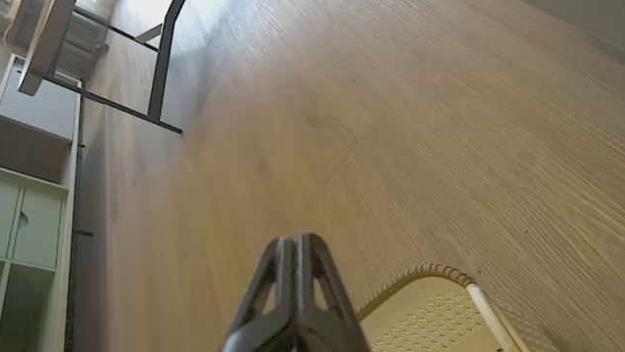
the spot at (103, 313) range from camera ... 1.55 meters
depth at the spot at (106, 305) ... 1.54 meters
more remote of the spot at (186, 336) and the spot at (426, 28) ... the spot at (186, 336)
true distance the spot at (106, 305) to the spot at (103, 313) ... 0.03 meters
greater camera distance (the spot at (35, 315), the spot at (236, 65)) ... the spot at (35, 315)
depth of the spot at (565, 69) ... 0.56 meters
